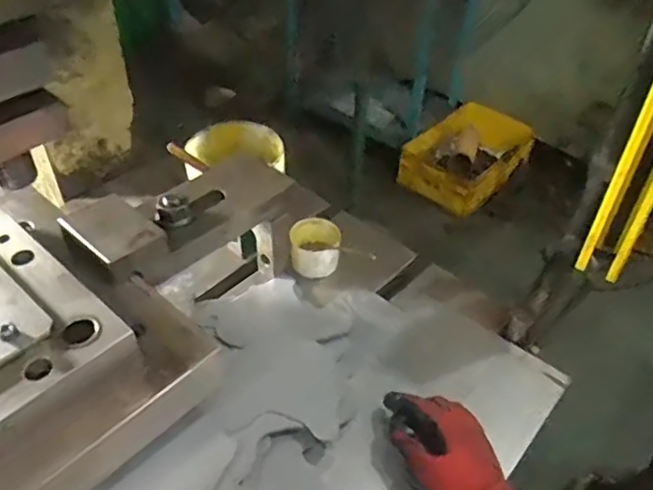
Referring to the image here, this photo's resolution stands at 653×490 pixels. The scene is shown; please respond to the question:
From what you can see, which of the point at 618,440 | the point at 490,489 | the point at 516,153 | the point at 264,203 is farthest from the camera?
the point at 516,153

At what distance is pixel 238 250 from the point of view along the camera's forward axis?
0.821m

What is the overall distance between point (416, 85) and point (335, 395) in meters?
1.922

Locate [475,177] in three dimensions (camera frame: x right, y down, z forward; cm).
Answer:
(55.6, -25.1, 228.5)

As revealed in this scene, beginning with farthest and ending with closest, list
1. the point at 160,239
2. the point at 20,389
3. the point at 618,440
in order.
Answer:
the point at 618,440 > the point at 160,239 > the point at 20,389

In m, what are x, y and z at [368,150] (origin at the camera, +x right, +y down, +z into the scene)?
(0.167, -0.379, 2.455)

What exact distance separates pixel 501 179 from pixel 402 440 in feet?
6.106

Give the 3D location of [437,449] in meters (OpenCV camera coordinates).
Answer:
(0.103, 0.190, 0.568)

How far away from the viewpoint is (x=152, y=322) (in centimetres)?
55.2

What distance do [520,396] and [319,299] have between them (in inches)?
10.36

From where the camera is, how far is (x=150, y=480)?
51.2cm

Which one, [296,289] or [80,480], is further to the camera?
[296,289]

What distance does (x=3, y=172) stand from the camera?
360 mm

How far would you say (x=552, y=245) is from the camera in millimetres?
2284

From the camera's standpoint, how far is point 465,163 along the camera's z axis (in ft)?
7.487

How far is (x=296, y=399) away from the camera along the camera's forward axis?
2.073 ft

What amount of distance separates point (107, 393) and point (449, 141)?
205.6cm

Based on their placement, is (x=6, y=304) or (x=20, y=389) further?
(x=6, y=304)

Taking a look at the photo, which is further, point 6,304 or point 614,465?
point 614,465

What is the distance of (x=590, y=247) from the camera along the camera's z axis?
0.729 metres

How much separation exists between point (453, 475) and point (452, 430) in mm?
42

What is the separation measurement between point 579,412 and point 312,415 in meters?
1.259

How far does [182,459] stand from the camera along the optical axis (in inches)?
20.98
